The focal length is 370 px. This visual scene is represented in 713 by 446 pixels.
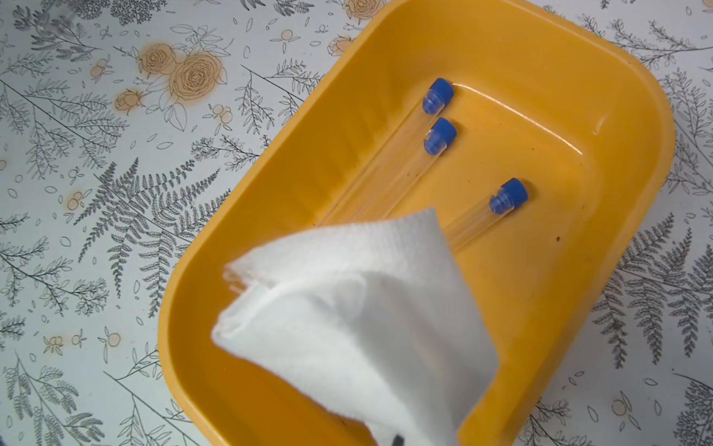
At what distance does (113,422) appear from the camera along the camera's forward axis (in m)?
0.246

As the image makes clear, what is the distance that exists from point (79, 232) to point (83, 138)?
73 millimetres

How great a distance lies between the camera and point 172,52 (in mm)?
331

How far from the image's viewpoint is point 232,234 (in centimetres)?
19.9

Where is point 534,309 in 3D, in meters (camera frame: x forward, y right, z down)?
(0.194, 0.103, 0.046)

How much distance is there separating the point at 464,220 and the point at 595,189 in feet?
0.267

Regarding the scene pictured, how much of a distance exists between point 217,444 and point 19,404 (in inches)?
7.55

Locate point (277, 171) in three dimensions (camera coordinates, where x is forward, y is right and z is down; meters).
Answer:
(0.202, -0.039, -0.025)

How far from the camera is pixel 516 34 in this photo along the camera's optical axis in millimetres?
198

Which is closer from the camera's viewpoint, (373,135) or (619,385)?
(619,385)

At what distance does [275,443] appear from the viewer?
0.562ft

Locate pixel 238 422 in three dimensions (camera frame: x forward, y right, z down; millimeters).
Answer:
(170, -51, 84)

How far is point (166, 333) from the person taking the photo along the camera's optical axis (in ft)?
0.587

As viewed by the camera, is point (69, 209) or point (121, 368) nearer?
point (121, 368)

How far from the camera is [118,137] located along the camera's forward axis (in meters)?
0.316

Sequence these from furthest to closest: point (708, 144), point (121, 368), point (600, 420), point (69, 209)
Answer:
point (69, 209), point (121, 368), point (708, 144), point (600, 420)

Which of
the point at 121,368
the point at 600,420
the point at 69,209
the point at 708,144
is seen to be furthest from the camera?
the point at 69,209

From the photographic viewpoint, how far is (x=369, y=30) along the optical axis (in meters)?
0.203

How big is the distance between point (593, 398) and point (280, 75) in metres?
0.291

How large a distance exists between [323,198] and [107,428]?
186 mm

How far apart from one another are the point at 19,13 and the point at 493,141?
0.430m

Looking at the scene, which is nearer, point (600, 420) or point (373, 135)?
point (600, 420)

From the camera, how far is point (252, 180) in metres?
0.192
